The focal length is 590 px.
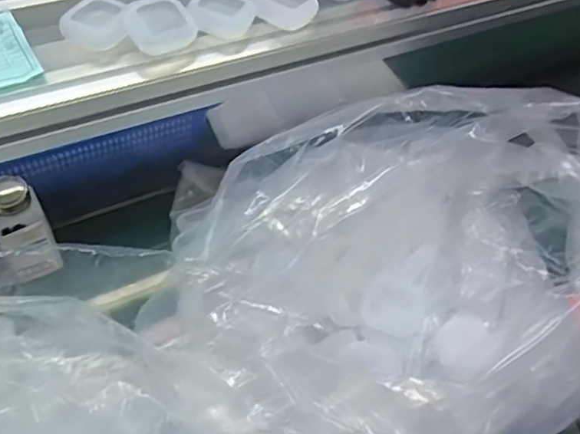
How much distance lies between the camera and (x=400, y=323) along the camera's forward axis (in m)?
0.536

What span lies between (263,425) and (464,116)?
0.912ft

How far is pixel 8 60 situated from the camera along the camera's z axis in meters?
0.441

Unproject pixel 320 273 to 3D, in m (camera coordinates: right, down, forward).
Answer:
(0.027, 0.051, 0.533)

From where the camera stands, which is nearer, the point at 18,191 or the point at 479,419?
the point at 479,419

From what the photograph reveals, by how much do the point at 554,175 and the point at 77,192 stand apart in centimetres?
56.0

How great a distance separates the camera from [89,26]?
458 mm

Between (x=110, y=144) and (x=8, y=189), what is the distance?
0.586ft

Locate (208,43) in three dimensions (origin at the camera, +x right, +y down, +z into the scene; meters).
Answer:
(-0.068, -0.145, 0.488)

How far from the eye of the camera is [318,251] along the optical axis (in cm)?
53.3

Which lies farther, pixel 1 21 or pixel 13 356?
pixel 1 21

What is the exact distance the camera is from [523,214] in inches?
25.59

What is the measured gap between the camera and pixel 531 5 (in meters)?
0.713

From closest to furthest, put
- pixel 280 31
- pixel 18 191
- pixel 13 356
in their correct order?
pixel 13 356
pixel 280 31
pixel 18 191

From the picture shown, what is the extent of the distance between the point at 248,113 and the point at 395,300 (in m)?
0.437

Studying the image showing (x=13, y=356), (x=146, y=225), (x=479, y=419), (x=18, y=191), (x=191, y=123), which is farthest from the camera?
(x=146, y=225)

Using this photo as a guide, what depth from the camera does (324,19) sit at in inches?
21.06

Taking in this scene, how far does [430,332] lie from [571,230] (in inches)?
6.26

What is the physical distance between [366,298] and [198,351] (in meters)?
0.189

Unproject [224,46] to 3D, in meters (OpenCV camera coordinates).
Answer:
(-0.056, -0.146, 0.501)

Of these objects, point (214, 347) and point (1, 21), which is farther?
point (1, 21)

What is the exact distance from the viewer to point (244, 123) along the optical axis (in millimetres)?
877

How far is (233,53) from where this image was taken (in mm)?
510
